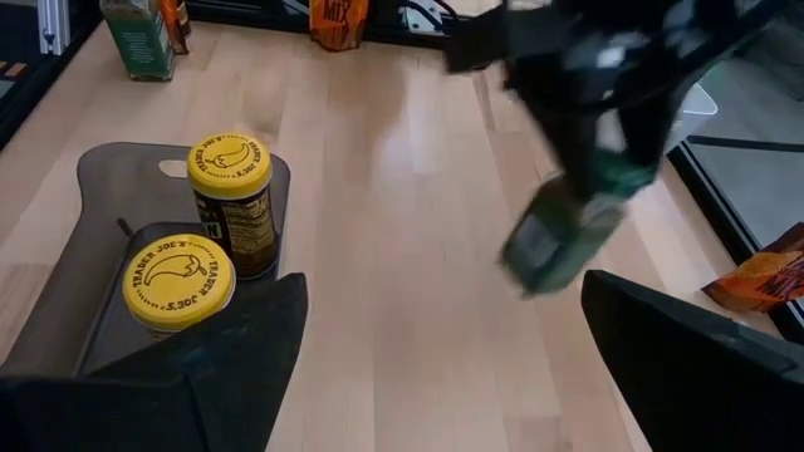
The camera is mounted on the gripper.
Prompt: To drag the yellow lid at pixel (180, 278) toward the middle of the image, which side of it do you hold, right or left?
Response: right

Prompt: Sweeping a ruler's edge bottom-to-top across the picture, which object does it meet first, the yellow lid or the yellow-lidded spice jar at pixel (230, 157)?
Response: the yellow lid

